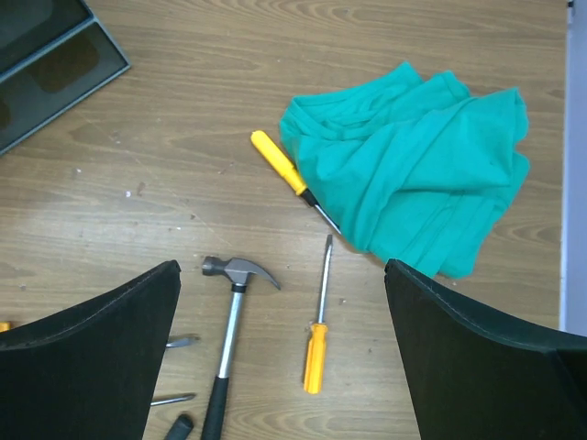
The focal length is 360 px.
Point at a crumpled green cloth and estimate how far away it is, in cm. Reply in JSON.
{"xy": [413, 183], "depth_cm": 32.4}
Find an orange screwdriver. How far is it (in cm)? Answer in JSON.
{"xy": [317, 341], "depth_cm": 35.9}
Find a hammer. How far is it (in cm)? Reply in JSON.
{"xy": [232, 321], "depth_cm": 35.7}
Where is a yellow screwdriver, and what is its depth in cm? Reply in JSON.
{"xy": [280, 165], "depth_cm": 37.2}
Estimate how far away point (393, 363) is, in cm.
37.6
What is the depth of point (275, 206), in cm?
38.4
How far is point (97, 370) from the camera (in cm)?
8.9
